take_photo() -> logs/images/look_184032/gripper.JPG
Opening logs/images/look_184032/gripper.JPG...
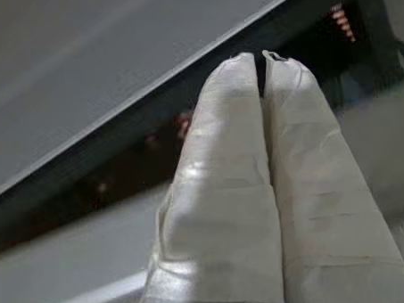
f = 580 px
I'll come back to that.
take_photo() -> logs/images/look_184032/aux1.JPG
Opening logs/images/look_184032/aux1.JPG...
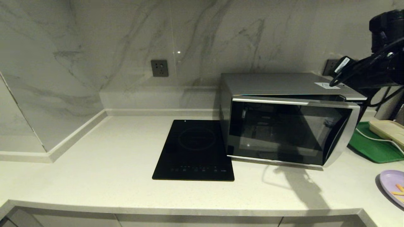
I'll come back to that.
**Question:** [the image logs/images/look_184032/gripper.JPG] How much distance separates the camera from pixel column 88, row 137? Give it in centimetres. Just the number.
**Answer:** 21.8

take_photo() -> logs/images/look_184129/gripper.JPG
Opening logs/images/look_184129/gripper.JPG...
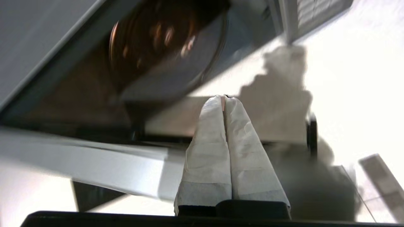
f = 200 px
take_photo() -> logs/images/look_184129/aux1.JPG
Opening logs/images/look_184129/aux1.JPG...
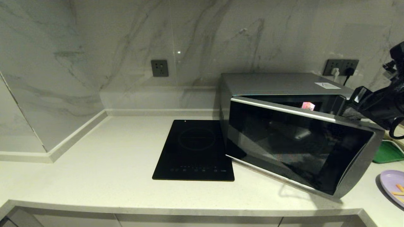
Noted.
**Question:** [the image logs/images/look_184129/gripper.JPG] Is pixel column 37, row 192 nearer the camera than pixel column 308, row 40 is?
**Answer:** No.

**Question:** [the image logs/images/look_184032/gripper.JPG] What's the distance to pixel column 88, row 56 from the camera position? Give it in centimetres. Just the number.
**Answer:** 23.0

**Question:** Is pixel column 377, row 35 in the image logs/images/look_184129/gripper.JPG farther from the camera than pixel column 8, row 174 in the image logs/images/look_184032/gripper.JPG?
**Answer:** Yes.

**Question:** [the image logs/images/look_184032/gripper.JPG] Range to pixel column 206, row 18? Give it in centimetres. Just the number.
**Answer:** 21.0

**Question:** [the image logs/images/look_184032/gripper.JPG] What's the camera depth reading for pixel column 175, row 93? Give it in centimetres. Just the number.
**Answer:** 21.3

